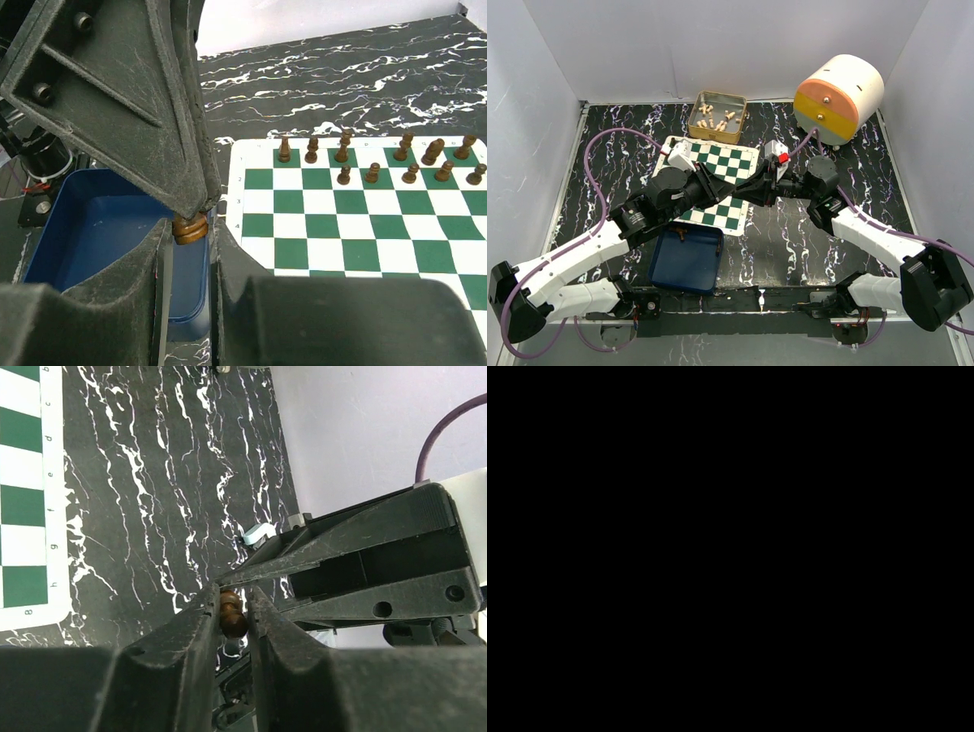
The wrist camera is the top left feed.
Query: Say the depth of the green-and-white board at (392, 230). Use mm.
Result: Approximately 414 mm.
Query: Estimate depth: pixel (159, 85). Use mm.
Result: Approximately 126 mm.
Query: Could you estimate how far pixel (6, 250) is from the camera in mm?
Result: Approximately 415 mm.
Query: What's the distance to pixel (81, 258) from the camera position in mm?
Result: Approximately 404 mm.
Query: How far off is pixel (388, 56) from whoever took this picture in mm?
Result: Approximately 643 mm.
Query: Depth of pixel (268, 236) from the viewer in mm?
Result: Approximately 414 mm.
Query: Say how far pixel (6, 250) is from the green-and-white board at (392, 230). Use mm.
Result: Approximately 468 mm.
